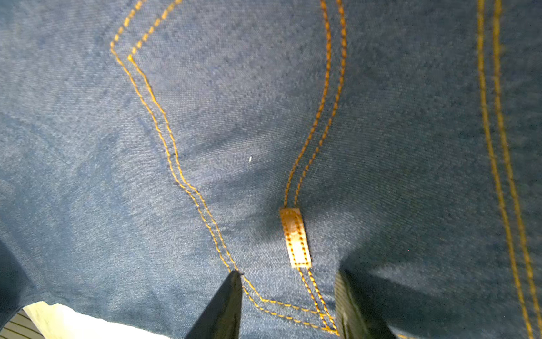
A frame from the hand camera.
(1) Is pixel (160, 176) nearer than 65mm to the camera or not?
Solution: No.
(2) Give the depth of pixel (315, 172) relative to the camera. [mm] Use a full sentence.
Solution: The camera sees pixel (315, 172) at a depth of 85mm.
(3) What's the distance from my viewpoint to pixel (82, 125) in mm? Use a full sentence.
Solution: The distance from the camera to pixel (82, 125) is 135mm.
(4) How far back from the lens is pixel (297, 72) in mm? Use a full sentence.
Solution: Along the camera's viewing axis, pixel (297, 72) is 71mm out.
